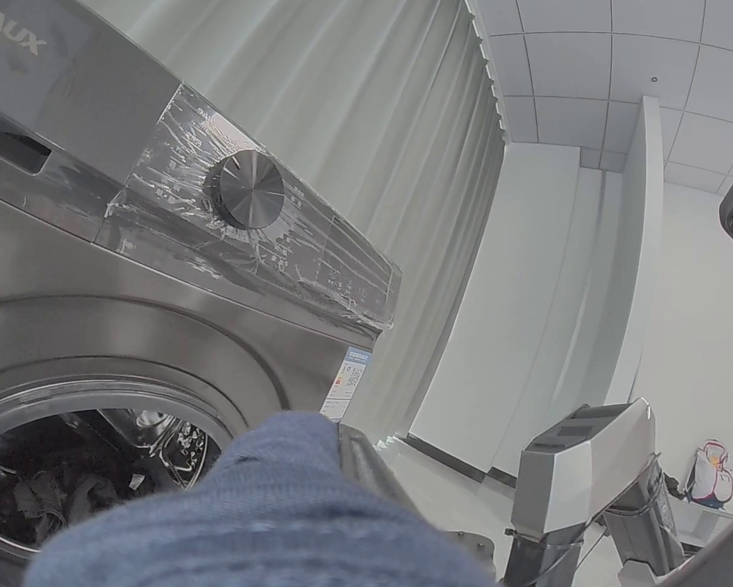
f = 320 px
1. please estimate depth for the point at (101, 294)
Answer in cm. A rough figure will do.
approximately 16 centimeters
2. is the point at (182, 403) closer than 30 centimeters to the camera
yes
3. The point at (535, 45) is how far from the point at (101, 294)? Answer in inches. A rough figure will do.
approximately 107 inches
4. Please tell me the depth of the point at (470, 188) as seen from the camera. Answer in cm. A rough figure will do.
approximately 220 centimeters
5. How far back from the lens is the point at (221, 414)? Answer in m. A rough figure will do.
approximately 0.27 meters
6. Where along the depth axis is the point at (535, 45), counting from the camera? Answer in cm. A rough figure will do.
approximately 172 centimeters
